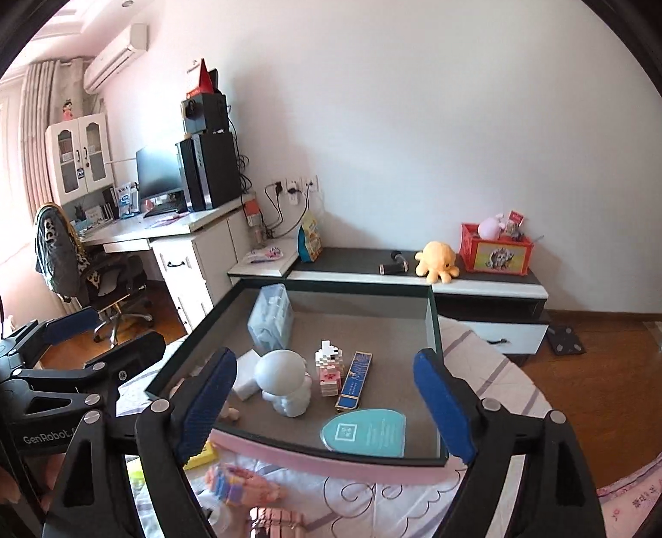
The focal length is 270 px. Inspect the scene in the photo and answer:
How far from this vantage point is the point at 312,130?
1.187 metres

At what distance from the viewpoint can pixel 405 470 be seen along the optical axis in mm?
145

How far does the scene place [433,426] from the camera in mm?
207

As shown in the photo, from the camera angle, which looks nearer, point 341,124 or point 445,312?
point 445,312

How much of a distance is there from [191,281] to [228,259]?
0.216 meters

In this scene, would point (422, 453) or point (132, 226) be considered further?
point (132, 226)

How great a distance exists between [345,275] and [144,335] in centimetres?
105.0

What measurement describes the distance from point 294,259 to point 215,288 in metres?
0.397

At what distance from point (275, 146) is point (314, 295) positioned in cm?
115.0

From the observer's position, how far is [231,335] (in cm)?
34.2

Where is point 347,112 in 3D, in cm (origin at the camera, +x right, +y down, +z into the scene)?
(8.1, -74.9, 111.3)

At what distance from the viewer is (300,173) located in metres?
1.302

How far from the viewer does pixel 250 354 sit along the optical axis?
28.9cm

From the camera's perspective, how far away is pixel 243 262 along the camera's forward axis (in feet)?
4.163

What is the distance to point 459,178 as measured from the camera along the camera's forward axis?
111.7 cm

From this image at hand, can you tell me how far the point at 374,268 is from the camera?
1.176 metres

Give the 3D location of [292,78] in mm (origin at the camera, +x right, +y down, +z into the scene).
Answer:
(-187, -966, 1080)

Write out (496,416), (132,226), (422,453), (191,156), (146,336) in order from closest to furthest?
1. (496,416)
2. (146,336)
3. (422,453)
4. (191,156)
5. (132,226)

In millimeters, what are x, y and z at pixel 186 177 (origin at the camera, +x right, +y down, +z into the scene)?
(-673, -441, 1065)

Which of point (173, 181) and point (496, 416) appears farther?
point (173, 181)

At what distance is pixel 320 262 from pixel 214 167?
69.7 centimetres

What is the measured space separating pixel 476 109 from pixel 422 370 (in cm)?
133.3

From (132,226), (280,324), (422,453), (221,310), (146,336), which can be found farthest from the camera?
(132,226)
